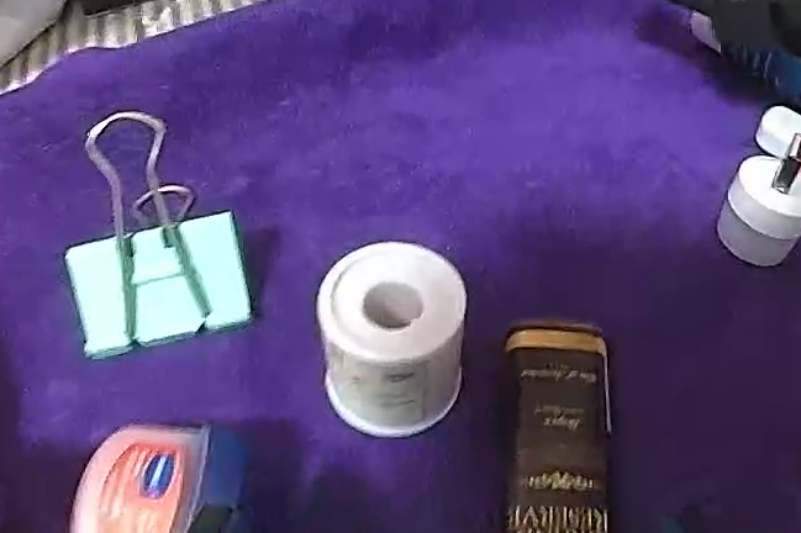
If the picture were rotated 90 degrees to the right, would the white tape roll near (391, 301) sit below or above the mint binder clip? below
Which image half, right or left, should the arm drop a lid in so it is on the other side from the mint binder clip? right
